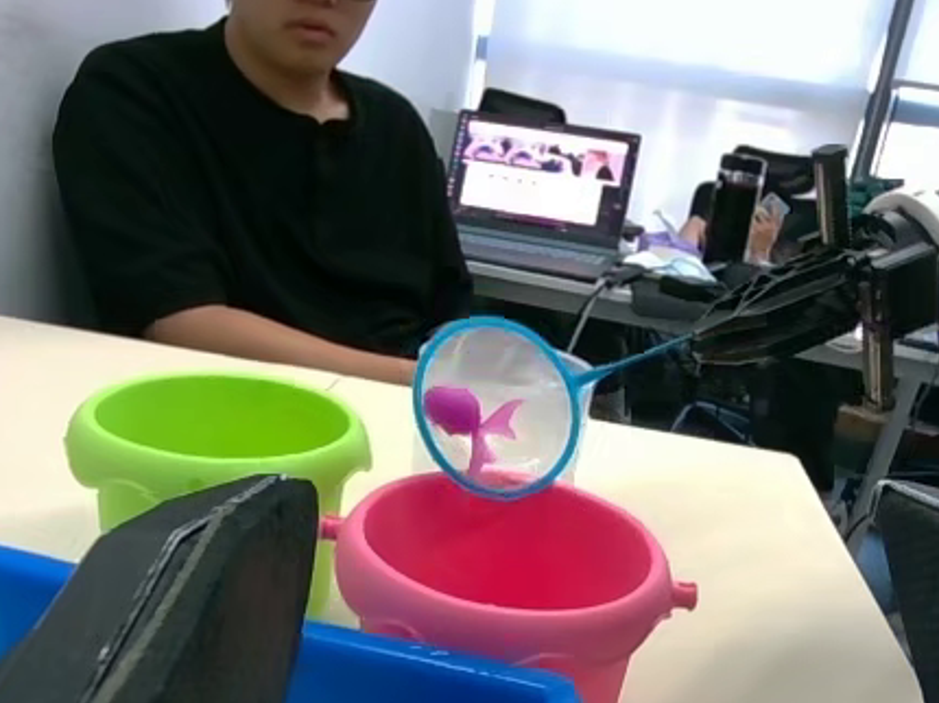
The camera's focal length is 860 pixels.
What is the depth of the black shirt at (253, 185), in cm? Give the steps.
Real span ≈ 45.2 cm
Endpoints: (56, 169), (446, 201)
Span in the image = √((446 − 56)² + (201 − 169)²) = 391 px
Distance = focal length × real span ÷ span in the image = 860 × 45.2 ÷ 391 = 99.4 cm
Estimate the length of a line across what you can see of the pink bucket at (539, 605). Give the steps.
Real span ≈ 11.3 cm
Endpoints: (390, 485), (623, 673)
Span in the image = √((623 − 390)² + (673 − 485)²) = 299 px
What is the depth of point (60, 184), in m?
0.880
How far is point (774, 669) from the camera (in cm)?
43.5
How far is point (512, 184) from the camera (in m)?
1.475
